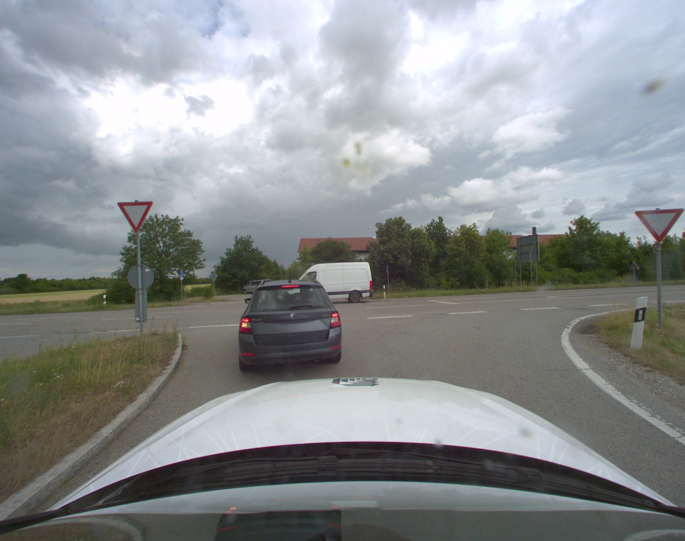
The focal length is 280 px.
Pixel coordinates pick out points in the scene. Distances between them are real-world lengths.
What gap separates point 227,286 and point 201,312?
30.3 m

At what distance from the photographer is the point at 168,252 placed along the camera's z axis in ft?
89.6

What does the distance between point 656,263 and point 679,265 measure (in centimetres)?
259

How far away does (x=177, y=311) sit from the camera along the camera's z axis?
17141mm

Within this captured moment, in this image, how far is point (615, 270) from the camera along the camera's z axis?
30985 mm

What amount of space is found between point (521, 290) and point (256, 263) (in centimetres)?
3498

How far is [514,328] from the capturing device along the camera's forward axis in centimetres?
714

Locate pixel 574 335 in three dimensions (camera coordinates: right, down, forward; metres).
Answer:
(5.30, 1.47, 6.19)

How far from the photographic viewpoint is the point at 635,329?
5.96 m

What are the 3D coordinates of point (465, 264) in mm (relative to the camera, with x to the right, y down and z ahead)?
(14398, -731, 32105)

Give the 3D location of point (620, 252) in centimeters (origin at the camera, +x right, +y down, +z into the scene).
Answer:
(3564, -229, 3456)

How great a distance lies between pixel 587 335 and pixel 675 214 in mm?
3244

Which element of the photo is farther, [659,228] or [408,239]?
[408,239]

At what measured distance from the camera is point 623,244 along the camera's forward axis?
34266 mm

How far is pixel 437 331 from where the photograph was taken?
7.13m

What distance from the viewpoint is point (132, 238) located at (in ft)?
91.0

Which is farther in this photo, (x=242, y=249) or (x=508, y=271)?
(x=242, y=249)

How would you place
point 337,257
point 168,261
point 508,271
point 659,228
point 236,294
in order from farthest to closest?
point 236,294, point 337,257, point 508,271, point 168,261, point 659,228

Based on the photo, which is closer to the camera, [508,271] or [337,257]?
[508,271]

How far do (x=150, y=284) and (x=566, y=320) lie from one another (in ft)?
104

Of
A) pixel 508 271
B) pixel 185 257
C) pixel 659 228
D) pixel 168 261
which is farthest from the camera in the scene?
pixel 508 271

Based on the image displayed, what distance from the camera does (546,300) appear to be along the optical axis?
546 inches

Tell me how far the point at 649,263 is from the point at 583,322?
38.2m
